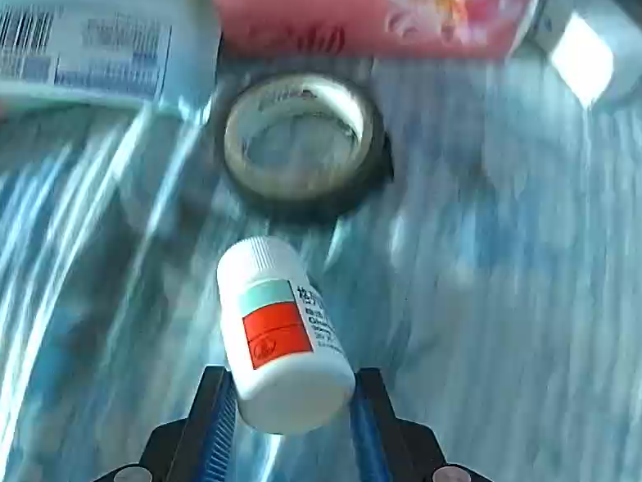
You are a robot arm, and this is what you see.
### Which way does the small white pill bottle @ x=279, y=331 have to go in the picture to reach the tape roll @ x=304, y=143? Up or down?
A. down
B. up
B.

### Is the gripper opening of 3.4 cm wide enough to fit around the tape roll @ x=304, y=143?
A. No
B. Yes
A.

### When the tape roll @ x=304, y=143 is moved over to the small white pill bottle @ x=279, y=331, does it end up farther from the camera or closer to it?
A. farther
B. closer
B.

